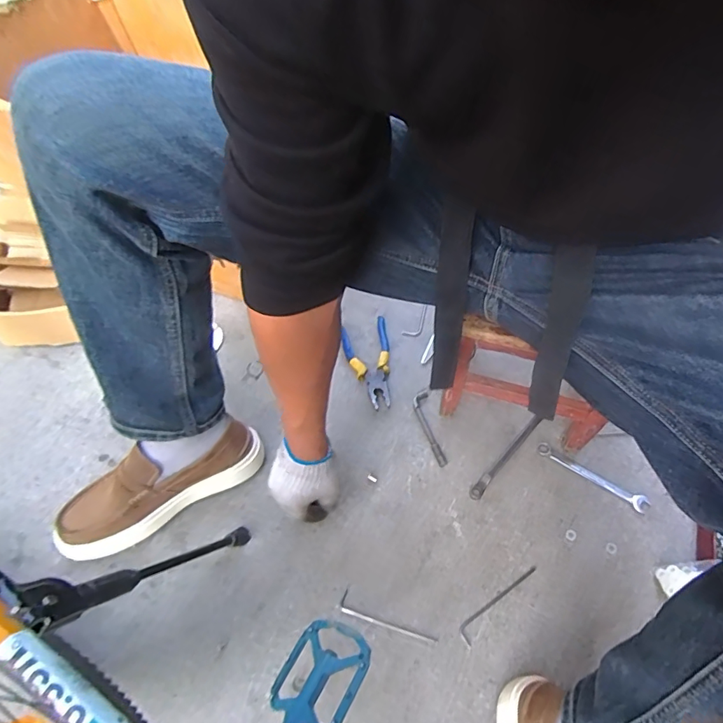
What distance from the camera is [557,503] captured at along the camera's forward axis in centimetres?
68.7

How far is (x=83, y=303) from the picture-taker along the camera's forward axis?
52.7 centimetres

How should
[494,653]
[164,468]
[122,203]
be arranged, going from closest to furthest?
[122,203]
[494,653]
[164,468]

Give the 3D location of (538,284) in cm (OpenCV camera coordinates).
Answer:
(16.2, -6.9, 40.7)

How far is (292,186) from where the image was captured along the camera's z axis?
0.323 metres

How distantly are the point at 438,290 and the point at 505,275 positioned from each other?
0.070 m

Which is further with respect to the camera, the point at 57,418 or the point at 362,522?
the point at 57,418

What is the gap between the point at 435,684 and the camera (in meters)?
0.581

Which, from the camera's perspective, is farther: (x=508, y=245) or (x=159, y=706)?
(x=159, y=706)

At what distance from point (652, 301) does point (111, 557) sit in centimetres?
74.4

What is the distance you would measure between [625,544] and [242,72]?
728 millimetres

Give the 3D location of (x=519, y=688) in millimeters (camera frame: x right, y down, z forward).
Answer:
(190, 389, 525)

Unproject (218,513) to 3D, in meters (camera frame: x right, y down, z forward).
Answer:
(-0.201, 0.226, 0.730)

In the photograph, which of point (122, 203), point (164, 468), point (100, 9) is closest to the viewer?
point (122, 203)

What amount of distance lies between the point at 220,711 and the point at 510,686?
1.162 ft

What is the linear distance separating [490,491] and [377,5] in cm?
63.8

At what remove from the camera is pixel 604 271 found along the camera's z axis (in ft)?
1.241

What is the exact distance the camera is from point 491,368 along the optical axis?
0.843 metres

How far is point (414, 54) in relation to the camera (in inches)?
9.52

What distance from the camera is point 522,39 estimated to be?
0.720ft

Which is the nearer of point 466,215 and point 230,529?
point 466,215

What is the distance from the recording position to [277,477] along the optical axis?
62.6 cm

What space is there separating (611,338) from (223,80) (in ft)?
1.054
